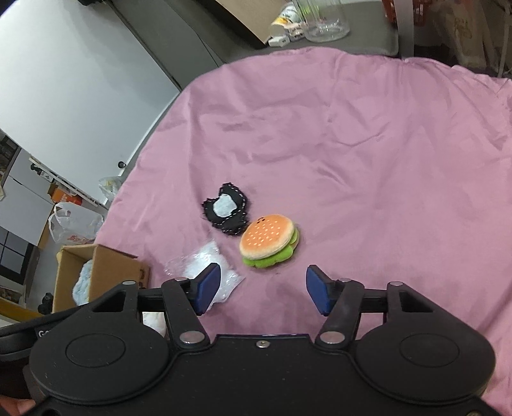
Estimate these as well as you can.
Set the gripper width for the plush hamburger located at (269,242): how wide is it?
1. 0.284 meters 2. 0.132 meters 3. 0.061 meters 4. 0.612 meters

3.

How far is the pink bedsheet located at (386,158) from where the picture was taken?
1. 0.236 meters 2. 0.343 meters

1.

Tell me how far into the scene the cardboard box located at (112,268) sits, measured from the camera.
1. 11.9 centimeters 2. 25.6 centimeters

2.

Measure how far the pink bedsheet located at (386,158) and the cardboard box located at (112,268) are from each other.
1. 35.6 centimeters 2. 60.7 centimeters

1.

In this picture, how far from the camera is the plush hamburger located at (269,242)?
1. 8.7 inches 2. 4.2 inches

1.

